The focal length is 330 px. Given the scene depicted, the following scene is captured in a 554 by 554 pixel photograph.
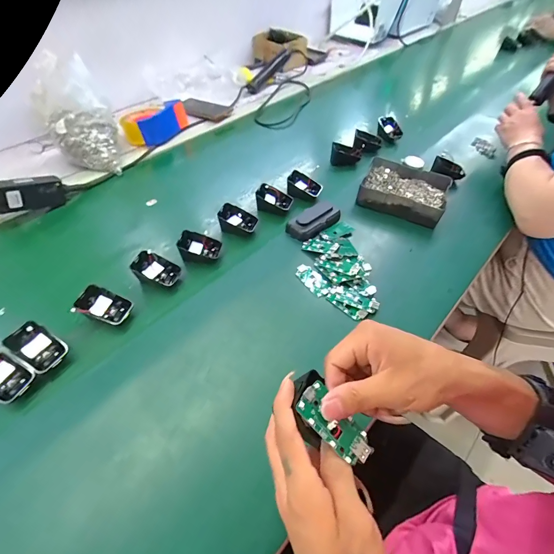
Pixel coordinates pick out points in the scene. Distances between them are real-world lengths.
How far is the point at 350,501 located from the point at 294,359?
24.1 centimetres

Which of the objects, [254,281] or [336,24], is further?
[336,24]

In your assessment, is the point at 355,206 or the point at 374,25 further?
the point at 374,25

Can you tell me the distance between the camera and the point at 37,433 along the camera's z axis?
0.404m

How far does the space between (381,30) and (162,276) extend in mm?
1401

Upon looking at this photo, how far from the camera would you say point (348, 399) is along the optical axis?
25.0 centimetres

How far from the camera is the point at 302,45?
3.693 feet

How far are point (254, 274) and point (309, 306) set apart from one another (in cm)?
11.0

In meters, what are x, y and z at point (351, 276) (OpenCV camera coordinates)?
(0.116, -0.001, 0.507)

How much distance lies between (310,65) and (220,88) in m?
0.384

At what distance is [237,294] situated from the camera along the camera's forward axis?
515 millimetres

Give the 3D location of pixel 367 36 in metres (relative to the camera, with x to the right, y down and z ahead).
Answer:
(0.378, -1.005, 1.364)

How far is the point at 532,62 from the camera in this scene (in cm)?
126.1

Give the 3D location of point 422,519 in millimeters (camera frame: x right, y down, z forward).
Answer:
(197, 328, 442)

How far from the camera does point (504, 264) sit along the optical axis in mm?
713

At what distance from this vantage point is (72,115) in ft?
2.311

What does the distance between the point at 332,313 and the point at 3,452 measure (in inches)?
17.67

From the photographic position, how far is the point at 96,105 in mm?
636

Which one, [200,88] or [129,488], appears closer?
[129,488]

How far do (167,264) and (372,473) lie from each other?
0.441 meters

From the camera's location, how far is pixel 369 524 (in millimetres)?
213

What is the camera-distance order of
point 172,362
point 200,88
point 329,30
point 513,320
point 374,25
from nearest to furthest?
point 172,362
point 513,320
point 200,88
point 374,25
point 329,30

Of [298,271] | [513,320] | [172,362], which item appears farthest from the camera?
[513,320]
